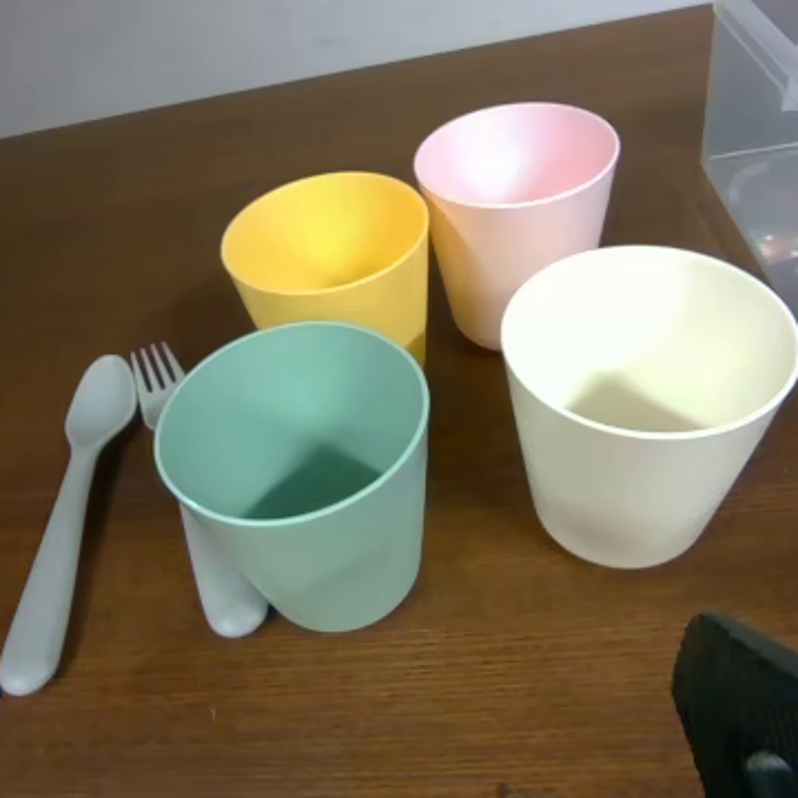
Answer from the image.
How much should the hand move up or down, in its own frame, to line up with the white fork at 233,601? 102 mm down.
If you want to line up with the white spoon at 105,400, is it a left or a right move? Left.
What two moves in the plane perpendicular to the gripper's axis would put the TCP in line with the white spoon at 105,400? 109 mm left / 74 mm down.
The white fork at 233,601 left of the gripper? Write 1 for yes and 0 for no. 1
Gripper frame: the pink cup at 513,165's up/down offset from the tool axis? 27 mm up.
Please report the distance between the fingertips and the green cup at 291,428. 158 mm.
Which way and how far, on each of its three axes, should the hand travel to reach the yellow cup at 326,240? 6 mm left / 0 mm up / 227 mm forward.
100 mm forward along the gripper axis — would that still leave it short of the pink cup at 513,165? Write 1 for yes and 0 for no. 1
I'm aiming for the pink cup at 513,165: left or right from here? Right.
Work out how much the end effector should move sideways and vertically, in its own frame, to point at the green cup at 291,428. 17 mm left / 47 mm down.
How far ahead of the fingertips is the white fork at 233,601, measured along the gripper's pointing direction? 125 mm.
